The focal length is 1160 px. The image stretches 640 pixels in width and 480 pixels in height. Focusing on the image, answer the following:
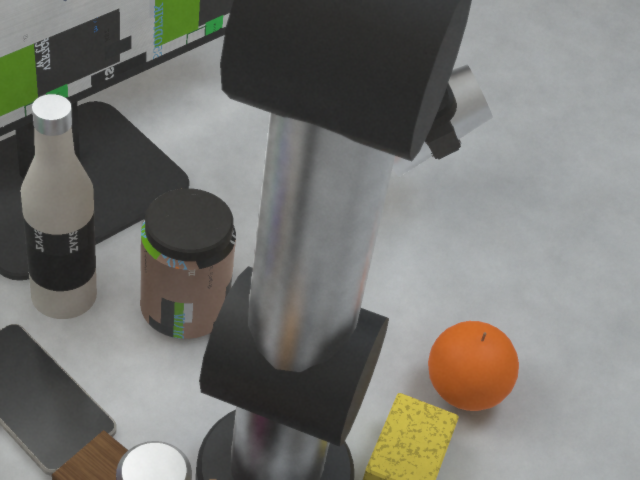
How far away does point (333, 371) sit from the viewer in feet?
2.576

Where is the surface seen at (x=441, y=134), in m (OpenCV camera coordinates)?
(0.105, -0.091, 1.002)

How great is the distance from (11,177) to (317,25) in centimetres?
65.9

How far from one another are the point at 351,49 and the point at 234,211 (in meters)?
0.615

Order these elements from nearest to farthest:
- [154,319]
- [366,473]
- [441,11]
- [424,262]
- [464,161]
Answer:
[441,11], [366,473], [154,319], [424,262], [464,161]

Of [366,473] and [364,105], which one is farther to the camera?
[366,473]

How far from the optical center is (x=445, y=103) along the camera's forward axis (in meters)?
0.960

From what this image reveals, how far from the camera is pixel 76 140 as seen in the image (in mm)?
1155

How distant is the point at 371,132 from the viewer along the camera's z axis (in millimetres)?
602

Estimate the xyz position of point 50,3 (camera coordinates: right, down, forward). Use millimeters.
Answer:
(-232, -204, 1003)

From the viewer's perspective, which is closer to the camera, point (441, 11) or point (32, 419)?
point (441, 11)

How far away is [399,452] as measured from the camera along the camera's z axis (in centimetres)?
96.6

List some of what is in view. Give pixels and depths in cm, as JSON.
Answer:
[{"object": "jar", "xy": [186, 262], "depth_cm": 98.8}]

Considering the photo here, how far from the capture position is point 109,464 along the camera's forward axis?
0.908 meters

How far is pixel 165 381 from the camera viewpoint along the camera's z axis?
103.3 cm

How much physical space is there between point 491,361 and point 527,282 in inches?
7.22

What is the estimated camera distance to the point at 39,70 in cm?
104.4

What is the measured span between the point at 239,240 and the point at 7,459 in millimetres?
320
